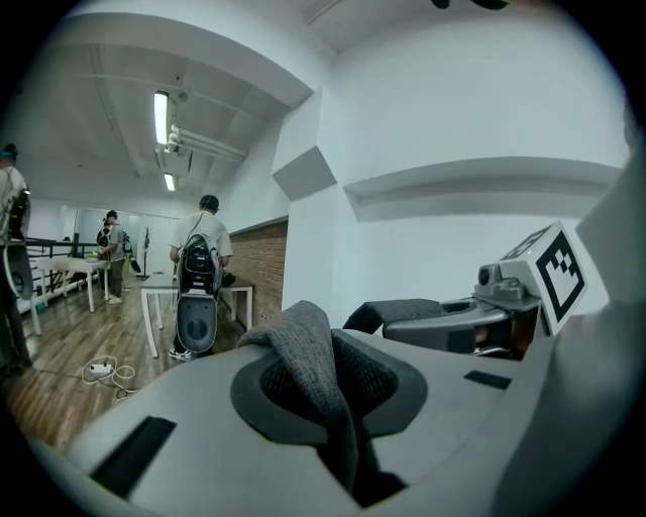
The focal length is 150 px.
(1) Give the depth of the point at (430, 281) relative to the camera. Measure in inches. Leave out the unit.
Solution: 22.5
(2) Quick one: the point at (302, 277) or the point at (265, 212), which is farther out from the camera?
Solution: point at (265, 212)
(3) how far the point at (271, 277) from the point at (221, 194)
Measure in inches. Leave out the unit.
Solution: 140.8
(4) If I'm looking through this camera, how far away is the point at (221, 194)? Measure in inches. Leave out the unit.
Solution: 140.6
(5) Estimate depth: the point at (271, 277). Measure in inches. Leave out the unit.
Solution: 61.2
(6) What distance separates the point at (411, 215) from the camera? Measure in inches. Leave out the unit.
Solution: 25.2
